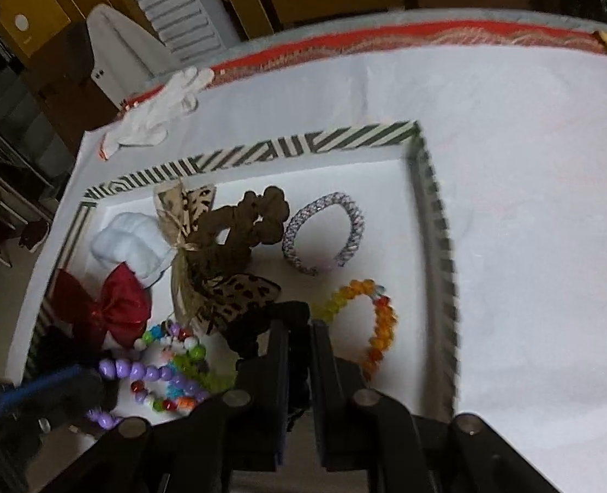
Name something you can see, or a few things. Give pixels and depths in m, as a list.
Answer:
- striped tray (440, 223): 0.173 m

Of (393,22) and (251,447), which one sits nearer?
(251,447)

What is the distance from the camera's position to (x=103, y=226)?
312 mm

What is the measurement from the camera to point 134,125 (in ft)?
1.299

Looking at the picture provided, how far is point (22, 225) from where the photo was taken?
1.988 meters

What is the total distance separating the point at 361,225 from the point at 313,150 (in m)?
0.068

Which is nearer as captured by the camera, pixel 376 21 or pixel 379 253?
pixel 379 253

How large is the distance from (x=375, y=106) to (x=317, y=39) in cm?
18.4

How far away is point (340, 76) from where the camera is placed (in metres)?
0.319

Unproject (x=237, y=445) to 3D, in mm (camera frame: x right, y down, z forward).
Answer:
(-15, 46, 66)

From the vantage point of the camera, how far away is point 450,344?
0.459 feet

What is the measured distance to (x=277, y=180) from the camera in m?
0.260

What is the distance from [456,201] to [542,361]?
0.120m

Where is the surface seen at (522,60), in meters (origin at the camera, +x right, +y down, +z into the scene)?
(0.239, -0.200, 0.262)

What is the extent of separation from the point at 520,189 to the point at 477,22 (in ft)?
0.934

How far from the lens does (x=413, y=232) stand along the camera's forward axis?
0.206m

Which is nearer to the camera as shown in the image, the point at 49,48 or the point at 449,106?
the point at 449,106

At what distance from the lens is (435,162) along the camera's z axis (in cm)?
23.2
